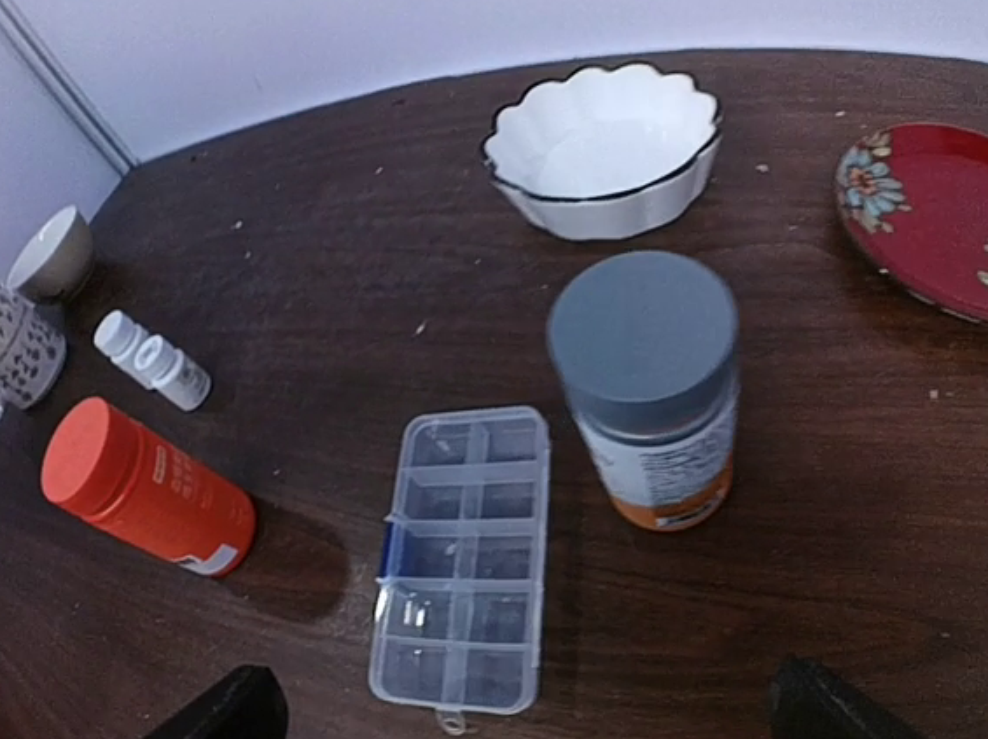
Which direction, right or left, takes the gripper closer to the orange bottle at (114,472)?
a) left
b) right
a)
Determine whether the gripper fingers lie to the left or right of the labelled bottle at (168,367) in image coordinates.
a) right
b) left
a)
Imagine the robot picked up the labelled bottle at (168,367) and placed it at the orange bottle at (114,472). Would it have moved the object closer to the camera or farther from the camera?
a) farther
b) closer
b)
